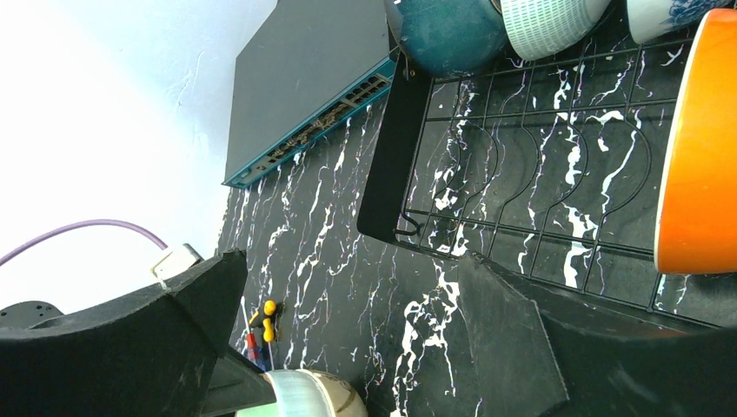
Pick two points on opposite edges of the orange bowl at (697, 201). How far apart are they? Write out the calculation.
True size ≈ 9.6 cm
Edges: (695, 36), (695, 273)
Apparent size = 273 − 36 = 237 px
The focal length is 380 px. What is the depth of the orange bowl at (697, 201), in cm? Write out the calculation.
Distance from the camera = focal length × true size / apparent size = 380 × 9.6 / 237 = 15.4 cm
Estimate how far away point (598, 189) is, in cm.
26.2
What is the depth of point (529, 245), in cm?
29.2
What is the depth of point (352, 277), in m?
0.445
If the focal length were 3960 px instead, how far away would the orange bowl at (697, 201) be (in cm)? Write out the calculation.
Distance from the camera = focal length × true size / apparent size = 3960 × 9.6 / 237 = 160.4 cm
